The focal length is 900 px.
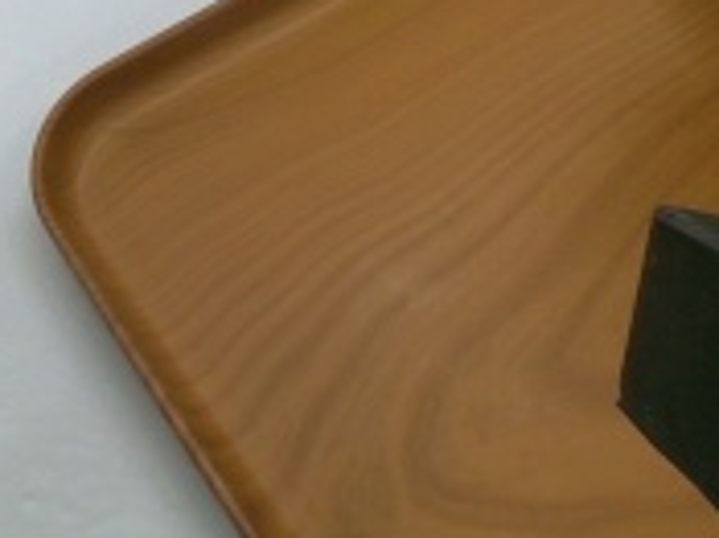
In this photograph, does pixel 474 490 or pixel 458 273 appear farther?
pixel 458 273

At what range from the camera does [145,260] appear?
20.7cm

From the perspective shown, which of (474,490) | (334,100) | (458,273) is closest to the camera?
(474,490)

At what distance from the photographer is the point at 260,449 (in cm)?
18.9

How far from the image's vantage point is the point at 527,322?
0.21 metres

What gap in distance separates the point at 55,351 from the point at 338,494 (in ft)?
0.23

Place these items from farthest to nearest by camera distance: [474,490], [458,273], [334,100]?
[334,100] → [458,273] → [474,490]

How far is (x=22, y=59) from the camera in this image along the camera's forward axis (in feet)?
0.77

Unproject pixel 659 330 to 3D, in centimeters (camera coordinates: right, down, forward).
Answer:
(3.3, 0.7, 10.6)

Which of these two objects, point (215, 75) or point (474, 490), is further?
point (215, 75)

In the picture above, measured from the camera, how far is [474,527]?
18.5 cm

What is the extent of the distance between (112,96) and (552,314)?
0.392 feet

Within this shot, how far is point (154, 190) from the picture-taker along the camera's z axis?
21.6 centimetres

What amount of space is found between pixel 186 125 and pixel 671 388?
0.500ft

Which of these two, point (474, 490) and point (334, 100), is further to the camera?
point (334, 100)

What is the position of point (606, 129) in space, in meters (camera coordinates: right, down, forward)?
(0.059, -0.034, 0.231)

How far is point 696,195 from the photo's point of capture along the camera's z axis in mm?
223

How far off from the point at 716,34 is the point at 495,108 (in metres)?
0.06

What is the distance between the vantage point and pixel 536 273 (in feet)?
0.69

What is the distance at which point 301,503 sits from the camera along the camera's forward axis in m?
0.18

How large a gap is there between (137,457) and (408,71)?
0.12 m

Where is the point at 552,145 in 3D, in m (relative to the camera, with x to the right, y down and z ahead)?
(0.046, -0.030, 0.228)

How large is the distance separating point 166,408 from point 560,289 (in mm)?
93
